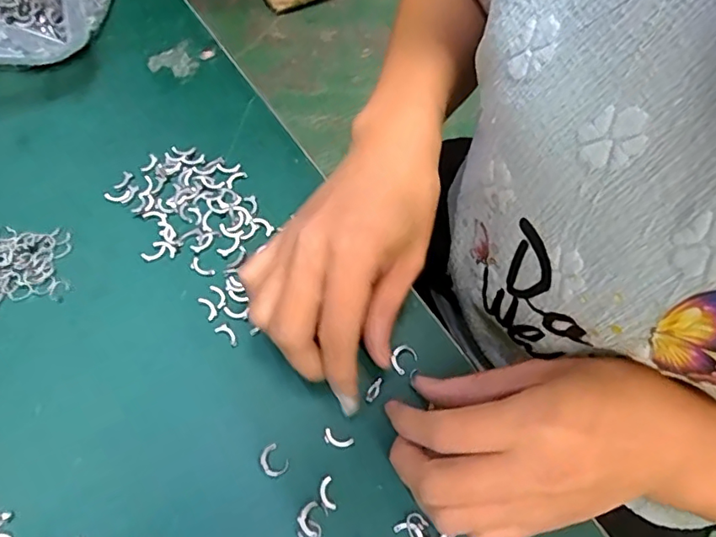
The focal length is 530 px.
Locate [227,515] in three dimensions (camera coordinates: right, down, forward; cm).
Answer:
(-6.0, 11.2, 24.3)

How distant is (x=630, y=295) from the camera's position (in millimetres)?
198

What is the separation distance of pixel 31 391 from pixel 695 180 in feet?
1.002

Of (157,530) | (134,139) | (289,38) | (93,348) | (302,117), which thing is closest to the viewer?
(157,530)

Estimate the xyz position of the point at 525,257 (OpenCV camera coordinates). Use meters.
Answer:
(0.075, -0.005, 0.239)

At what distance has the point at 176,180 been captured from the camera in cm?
32.8

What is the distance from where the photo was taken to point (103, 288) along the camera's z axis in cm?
29.7

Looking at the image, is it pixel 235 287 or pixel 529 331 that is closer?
pixel 529 331

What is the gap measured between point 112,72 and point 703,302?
1.235 ft

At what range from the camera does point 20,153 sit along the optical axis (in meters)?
0.346

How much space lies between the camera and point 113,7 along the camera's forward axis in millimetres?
404

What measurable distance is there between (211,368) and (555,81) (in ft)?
0.679

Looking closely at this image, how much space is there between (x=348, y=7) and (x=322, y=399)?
62.09 inches

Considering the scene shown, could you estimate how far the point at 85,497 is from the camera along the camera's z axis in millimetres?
246

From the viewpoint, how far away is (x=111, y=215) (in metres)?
0.318

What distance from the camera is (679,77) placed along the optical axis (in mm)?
175

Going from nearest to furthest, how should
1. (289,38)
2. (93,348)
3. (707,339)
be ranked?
1. (707,339)
2. (93,348)
3. (289,38)

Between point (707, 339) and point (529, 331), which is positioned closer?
point (707, 339)

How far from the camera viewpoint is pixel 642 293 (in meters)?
0.194

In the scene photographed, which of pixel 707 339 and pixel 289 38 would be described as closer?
pixel 707 339

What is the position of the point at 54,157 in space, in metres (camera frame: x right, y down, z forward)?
(-0.193, -0.070, 0.340)

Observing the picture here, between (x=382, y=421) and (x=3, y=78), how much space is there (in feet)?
1.136

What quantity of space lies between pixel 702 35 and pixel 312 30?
1528mm
